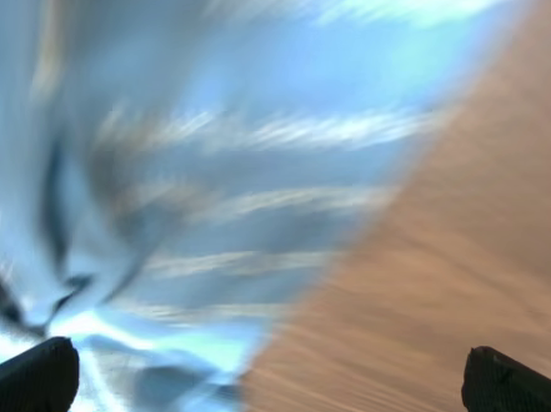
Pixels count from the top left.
Measure how far the blue cloth at pixel column 145, row 145 is from the gripper's fingertips. I'd put it at 0.084 m.
